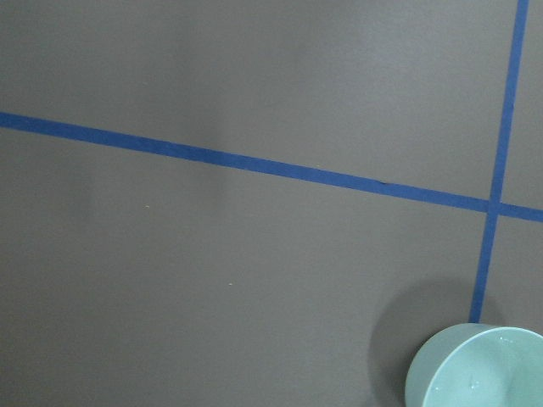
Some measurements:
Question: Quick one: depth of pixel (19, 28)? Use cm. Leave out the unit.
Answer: 25.5

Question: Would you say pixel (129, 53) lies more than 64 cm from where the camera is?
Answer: No

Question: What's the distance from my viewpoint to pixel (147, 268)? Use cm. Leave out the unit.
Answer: 27.1

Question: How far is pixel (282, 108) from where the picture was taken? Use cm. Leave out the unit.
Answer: 28.3

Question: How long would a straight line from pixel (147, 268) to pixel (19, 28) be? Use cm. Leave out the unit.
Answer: 17.8

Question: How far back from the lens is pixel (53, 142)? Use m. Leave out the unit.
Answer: 0.260

